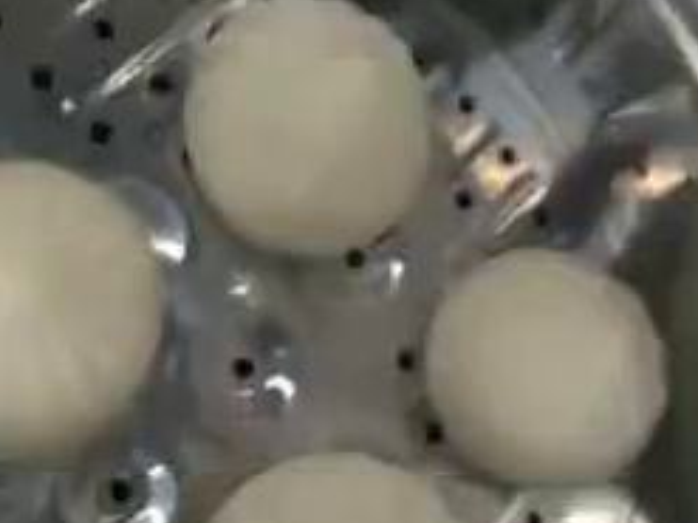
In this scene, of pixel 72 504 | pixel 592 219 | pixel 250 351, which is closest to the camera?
pixel 72 504

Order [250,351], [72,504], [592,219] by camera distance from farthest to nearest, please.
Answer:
[592,219] → [250,351] → [72,504]

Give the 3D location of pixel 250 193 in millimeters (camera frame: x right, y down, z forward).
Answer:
(-28, -18, 260)

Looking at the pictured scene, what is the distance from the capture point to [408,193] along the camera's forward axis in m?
0.272

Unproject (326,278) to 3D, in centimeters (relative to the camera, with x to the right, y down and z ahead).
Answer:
(-0.7, 0.6, 28.7)

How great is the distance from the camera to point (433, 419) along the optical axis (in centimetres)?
28.8

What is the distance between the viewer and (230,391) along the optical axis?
0.881 ft

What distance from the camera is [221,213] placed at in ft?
0.881

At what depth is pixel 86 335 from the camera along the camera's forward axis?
0.698 ft

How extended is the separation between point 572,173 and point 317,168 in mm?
101

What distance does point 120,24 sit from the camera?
285 millimetres

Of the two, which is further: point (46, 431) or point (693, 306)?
point (693, 306)

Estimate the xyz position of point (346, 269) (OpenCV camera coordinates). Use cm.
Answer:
(-0.1, 0.3, 29.0)

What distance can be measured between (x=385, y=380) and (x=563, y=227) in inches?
3.19

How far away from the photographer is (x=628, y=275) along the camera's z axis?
0.298 m

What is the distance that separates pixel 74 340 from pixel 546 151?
179 mm

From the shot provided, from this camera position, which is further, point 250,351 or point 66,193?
point 250,351

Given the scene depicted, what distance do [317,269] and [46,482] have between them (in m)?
0.103

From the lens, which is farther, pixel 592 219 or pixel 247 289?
pixel 592 219

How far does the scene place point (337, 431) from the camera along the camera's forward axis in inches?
10.91

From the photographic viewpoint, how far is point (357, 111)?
0.838ft

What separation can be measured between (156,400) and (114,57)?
0.340 ft

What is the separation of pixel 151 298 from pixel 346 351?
7.5cm
